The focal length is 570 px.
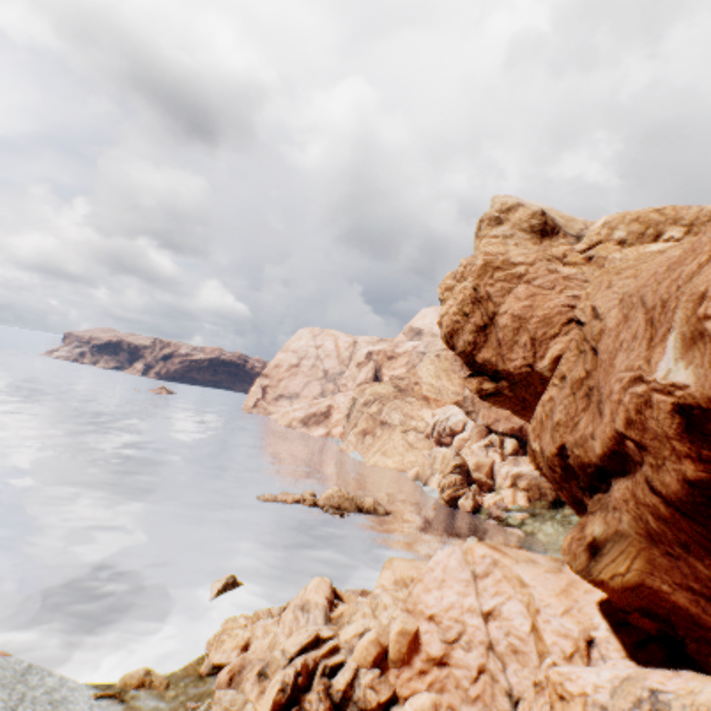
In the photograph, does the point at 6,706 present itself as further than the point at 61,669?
No

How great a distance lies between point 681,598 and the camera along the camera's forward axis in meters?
18.3

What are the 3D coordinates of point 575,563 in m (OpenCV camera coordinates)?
(8.21, 7.72, 21.48)

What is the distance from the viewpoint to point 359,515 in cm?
7220

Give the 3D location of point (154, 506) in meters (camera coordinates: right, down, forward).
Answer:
(-21.65, 16.23, 61.16)

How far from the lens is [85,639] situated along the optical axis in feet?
112

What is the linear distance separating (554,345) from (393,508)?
123 ft

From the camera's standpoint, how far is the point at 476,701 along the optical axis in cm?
2631

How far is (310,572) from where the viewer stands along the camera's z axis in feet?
166

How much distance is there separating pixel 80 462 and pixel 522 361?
5707 centimetres

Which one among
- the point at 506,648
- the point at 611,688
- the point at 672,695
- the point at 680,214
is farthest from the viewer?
the point at 680,214

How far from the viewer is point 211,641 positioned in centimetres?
3315

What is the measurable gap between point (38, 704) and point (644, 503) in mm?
27445

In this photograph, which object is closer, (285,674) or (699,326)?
(699,326)

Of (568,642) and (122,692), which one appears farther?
(122,692)

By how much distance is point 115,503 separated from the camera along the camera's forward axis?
197 ft

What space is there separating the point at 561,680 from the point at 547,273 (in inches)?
1585

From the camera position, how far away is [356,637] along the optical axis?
1158 inches

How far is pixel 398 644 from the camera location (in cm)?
2783

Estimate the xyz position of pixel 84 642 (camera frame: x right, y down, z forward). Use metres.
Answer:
(-16.02, 16.91, 33.63)

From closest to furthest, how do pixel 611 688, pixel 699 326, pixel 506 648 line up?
pixel 699 326 < pixel 611 688 < pixel 506 648

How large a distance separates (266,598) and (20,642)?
664 inches

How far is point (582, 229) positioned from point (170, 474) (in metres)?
61.2
